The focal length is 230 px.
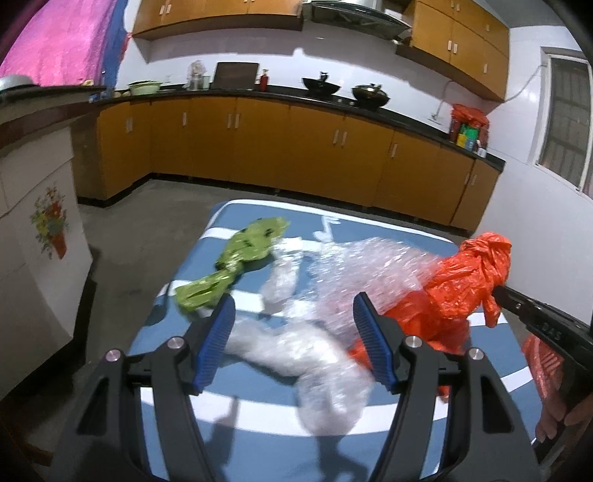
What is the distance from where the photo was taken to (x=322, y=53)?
60.22 inches

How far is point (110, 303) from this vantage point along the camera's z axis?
69.5 cm

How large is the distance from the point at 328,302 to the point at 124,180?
1.81 meters

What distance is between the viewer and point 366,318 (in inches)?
3.74

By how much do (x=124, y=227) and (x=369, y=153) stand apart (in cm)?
170.4

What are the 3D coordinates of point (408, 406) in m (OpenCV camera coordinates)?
(0.030, 0.045, 0.045)

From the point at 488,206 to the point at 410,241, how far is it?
1957mm

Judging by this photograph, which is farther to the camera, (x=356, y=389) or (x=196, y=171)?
(x=196, y=171)

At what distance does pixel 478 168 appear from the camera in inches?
55.94

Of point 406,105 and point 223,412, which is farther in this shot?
point 406,105

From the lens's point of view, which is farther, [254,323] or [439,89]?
[439,89]

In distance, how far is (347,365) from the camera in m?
0.17

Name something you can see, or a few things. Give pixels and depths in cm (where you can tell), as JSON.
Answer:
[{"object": "orange mesh basket", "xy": [543, 367]}, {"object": "orange plastic bag", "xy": [461, 285], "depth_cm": 16.6}, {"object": "green wrapper", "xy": [237, 266], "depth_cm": 27.7}, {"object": "flower decal", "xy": [50, 221]}]

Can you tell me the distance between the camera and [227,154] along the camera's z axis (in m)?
1.57

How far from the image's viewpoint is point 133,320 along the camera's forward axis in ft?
2.23

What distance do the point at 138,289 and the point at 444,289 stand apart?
1.04 m

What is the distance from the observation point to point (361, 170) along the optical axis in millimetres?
1582

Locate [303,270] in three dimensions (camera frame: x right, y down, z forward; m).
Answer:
(0.010, 0.041, 0.320)
